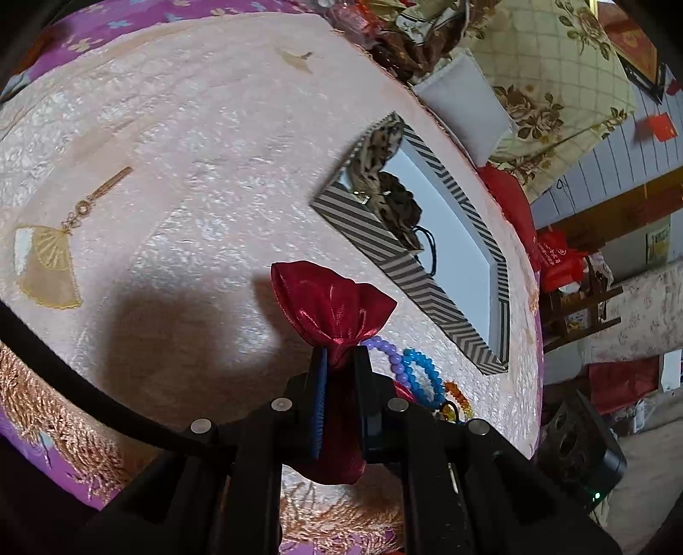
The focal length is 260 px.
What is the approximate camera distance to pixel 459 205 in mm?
377

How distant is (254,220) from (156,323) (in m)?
0.094

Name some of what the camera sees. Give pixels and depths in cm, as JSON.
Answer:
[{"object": "red satin bow", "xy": [331, 312], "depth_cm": 11.9}, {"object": "pink bedspread", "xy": [192, 171], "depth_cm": 14.6}]

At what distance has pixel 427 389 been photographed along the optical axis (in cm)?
23.4

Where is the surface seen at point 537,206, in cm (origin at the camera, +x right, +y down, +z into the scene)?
(107.6, -43.9, 110.1)

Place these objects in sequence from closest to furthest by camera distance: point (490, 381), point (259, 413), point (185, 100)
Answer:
point (259, 413) < point (185, 100) < point (490, 381)

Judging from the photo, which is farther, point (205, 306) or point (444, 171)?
point (444, 171)

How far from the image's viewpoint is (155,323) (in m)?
0.112

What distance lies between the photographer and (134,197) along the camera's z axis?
11.6 centimetres

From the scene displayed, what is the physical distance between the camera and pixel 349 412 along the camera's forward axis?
0.100 m

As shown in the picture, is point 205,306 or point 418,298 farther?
point 418,298

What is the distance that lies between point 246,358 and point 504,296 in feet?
1.312

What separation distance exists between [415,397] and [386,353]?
0.168 feet

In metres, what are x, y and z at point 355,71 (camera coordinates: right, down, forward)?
(0.026, -0.404, 0.371)

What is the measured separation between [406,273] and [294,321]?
133 millimetres

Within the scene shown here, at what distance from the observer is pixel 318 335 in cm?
11.5

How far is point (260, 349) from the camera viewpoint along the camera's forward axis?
14.7 cm

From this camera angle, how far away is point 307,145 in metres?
0.224
